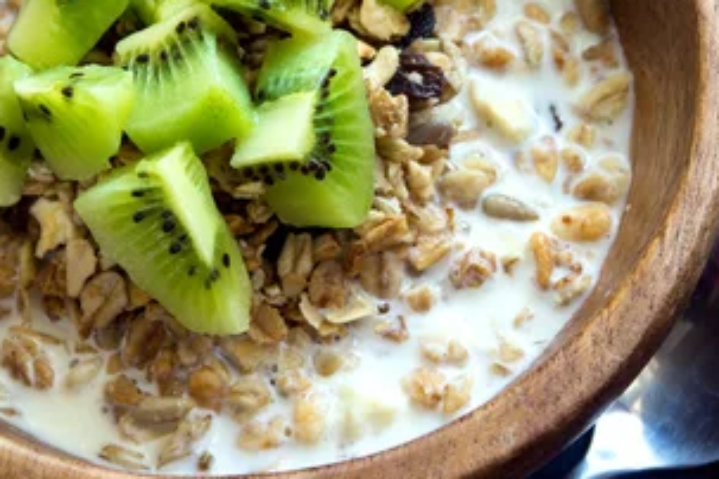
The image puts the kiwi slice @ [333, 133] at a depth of 14.4 inches.
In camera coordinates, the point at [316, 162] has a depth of 14.3 inches.
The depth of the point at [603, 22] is 15.8 inches.
